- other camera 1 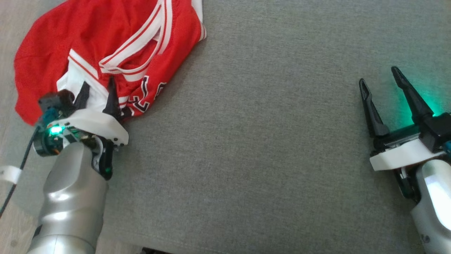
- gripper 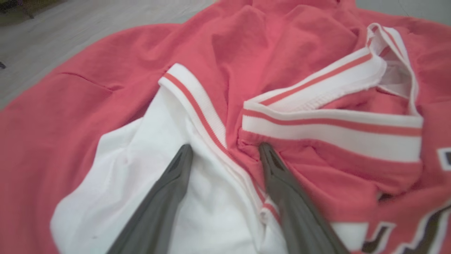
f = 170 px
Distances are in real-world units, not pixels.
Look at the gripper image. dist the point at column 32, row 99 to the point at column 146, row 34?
Approx. 10.4 centimeters
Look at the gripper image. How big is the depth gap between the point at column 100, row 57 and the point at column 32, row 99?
Approx. 2.7 centimeters
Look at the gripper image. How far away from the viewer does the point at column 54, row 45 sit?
Approx. 82.5 centimeters
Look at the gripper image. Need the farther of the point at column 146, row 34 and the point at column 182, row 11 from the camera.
The point at column 182, row 11
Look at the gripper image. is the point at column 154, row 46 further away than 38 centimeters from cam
No
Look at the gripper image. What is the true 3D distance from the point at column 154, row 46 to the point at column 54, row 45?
Approx. 111.1 centimeters
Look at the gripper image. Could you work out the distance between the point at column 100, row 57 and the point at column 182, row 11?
Approx. 111.9 centimeters
